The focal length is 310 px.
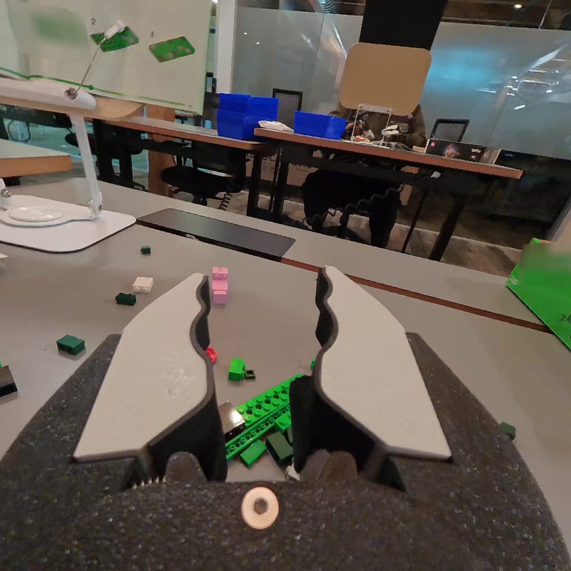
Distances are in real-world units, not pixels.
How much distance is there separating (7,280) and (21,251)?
7.3 centimetres

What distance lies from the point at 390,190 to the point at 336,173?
0.342 metres

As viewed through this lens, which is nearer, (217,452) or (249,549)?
(249,549)

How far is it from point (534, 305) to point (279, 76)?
150.97 inches

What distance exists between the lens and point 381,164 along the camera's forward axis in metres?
1.604

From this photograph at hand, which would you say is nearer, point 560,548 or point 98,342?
point 560,548

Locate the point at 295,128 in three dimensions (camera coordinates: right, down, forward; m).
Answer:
(0.045, -0.841, 1.687)

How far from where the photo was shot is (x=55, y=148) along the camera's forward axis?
327.7 centimetres

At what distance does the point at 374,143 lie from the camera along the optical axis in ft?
5.195

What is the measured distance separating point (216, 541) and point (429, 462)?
4.2cm

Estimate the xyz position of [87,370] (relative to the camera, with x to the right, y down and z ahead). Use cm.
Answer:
(-5.1, 2.2, 7.5)

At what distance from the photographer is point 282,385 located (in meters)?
0.224

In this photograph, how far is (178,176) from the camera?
2224 mm

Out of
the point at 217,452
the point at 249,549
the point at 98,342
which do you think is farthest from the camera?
the point at 98,342

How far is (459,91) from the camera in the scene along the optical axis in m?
3.196

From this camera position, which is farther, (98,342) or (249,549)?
(98,342)

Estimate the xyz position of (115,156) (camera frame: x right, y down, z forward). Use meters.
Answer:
(-1.253, -0.939, 2.200)

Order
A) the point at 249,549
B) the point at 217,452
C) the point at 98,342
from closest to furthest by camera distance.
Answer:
the point at 249,549 → the point at 217,452 → the point at 98,342

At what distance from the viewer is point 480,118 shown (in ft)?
10.615

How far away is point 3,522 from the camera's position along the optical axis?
4.7 cm

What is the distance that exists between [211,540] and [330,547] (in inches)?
0.70

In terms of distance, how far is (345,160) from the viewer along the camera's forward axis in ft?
5.387

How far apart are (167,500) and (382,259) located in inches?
19.99
